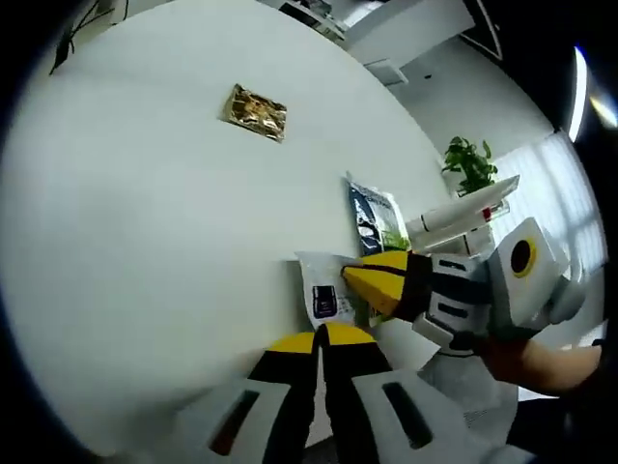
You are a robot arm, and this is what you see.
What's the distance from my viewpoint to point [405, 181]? About 36.5 centimeters.
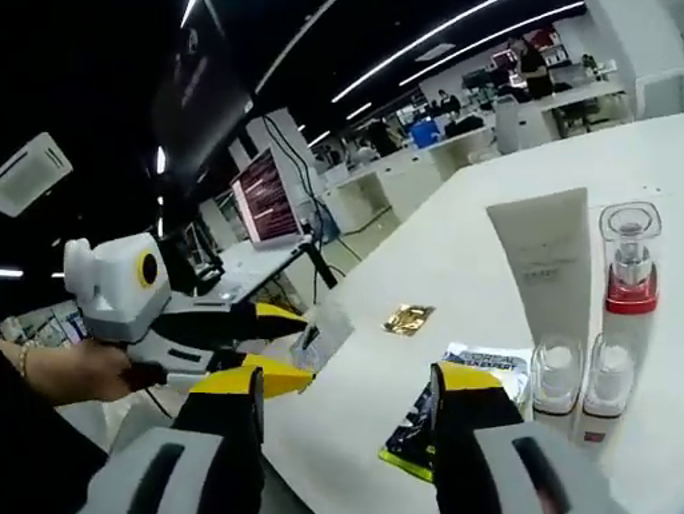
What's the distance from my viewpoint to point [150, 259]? About 17.5 centimeters.
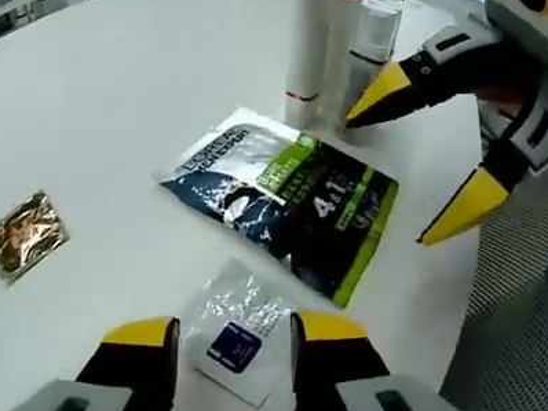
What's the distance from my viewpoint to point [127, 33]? About 40.9 centimeters.
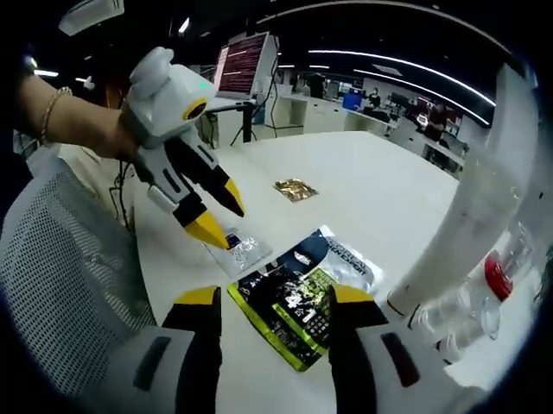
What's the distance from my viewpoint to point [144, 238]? About 21.9 centimeters.
